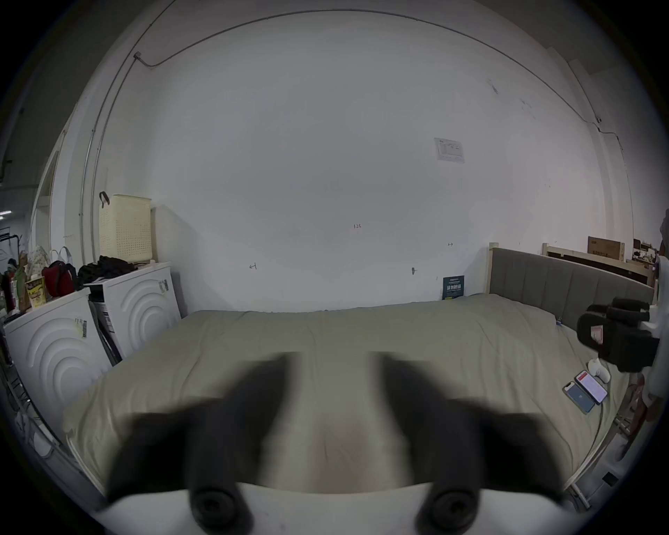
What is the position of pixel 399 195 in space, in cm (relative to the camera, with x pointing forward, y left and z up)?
(108.2, -38.2, 43.2)

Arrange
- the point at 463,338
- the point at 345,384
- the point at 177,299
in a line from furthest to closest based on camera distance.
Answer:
1. the point at 177,299
2. the point at 463,338
3. the point at 345,384

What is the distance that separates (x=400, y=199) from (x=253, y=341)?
107.8cm

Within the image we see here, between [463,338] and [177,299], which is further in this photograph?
[177,299]

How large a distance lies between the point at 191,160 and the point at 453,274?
196.6 cm

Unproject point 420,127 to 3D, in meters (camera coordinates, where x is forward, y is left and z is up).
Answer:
(0.997, -0.558, 0.917)

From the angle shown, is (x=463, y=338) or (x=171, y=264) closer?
(x=463, y=338)

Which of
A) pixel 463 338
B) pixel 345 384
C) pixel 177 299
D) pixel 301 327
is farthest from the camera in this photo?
pixel 177 299

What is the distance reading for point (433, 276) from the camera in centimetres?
116.9

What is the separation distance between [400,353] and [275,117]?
143.7 centimetres

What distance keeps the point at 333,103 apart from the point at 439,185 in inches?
33.48

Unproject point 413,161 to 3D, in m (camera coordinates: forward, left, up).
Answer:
(1.044, -0.483, 0.660)

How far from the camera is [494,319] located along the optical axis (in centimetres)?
72.8

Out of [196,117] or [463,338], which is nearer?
[463,338]

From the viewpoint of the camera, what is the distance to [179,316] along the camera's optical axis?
3.475ft

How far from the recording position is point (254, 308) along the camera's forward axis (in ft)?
3.908

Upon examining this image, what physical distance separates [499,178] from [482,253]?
59.7cm

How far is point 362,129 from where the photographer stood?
1.007 m

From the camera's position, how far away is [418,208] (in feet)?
3.596

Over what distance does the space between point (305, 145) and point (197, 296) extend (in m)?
1.240

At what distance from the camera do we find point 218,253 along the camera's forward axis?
1.131m

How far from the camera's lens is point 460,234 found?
3.680ft

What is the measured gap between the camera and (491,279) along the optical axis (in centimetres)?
106.0
